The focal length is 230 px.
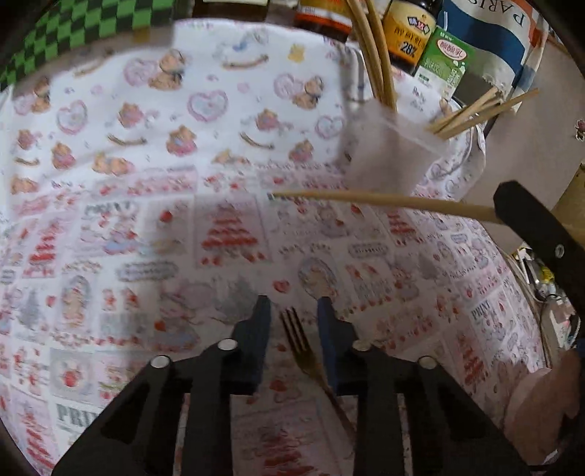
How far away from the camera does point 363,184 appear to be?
22.5 cm

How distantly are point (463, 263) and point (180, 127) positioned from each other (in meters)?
0.343

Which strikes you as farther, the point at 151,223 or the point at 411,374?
the point at 151,223

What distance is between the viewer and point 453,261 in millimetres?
212

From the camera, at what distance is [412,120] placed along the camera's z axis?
0.234 meters

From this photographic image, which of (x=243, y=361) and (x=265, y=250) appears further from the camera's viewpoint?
(x=265, y=250)

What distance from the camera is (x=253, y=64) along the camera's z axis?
0.466ft

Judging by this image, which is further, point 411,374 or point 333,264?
point 333,264

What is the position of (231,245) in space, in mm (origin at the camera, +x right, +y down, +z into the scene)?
(-43, 1, 156)

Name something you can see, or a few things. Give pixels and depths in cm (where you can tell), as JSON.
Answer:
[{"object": "pale wooden chopstick", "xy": [384, 200]}, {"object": "gold-toned fork", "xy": [309, 357], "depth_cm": 11.9}]

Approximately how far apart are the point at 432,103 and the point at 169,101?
0.312 meters

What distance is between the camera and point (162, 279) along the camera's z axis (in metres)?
0.126

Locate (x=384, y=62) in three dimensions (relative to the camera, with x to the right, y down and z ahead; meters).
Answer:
(0.077, -0.150, 0.128)

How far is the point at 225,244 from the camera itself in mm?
155

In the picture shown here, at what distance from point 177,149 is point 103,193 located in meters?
0.085

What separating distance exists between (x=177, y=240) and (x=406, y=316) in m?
0.182

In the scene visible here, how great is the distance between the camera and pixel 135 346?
0.095 metres

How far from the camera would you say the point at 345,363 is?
0.070m
